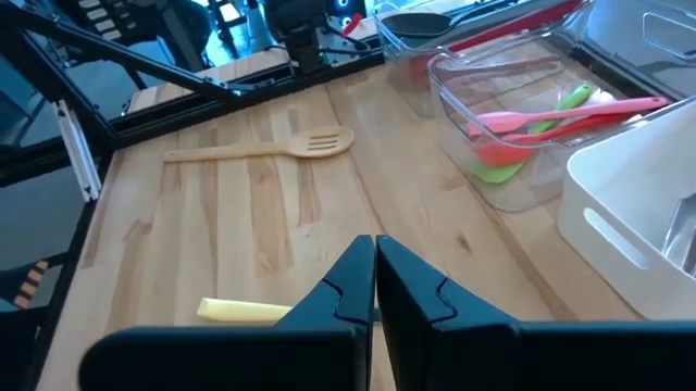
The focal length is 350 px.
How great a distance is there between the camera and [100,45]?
47.9 cm

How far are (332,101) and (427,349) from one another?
52.7 centimetres

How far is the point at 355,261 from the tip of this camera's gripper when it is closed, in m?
0.025

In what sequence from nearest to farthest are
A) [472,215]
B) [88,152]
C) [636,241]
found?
[636,241] < [472,215] < [88,152]

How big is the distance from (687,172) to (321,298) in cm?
41.1

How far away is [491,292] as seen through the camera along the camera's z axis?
0.316 m

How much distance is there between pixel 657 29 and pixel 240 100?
554 mm

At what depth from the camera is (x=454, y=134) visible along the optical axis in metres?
0.428

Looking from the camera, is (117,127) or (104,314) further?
(117,127)

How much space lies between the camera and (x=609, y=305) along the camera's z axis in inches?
11.38

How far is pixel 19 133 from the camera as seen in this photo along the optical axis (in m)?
2.584

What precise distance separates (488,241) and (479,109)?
0.683ft

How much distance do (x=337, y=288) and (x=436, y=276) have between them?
0.073ft

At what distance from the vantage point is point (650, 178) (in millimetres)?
339

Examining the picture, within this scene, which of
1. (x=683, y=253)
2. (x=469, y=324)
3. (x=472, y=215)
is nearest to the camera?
(x=469, y=324)

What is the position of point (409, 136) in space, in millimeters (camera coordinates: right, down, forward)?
(84, -75, 469)

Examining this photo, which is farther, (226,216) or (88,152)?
(88,152)

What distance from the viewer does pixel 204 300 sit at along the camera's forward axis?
353mm

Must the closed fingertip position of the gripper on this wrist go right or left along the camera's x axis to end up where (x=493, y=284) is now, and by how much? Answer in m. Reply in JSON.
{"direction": "right", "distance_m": 0.123}

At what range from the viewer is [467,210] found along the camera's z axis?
378 millimetres

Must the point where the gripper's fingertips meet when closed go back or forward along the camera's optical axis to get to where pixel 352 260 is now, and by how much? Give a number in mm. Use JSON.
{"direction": "back", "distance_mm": 23}

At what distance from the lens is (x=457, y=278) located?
331mm

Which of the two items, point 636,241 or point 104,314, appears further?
point 104,314

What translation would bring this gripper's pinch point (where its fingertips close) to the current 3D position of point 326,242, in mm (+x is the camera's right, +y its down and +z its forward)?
(-32, 36, 278)

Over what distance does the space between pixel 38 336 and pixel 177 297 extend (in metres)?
0.158

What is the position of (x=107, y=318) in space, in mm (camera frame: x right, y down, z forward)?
(-258, 136, 378)

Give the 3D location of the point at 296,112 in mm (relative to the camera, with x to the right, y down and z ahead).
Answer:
(-79, -127, 559)
